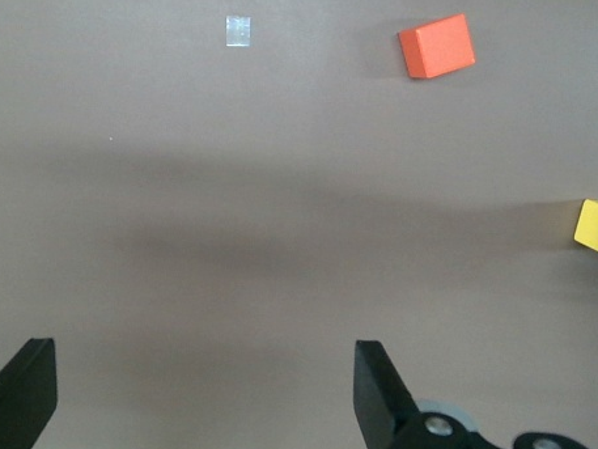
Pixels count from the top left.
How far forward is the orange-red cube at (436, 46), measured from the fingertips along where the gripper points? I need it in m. 0.325m forward.
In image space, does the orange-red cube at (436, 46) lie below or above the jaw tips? The orange-red cube at (436, 46) appears above the jaw tips in the image.
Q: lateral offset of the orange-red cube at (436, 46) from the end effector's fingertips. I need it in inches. My estimate is 7.7in right.
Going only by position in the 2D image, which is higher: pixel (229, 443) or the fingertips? In the 2D image, the fingertips appear higher than pixel (229, 443).
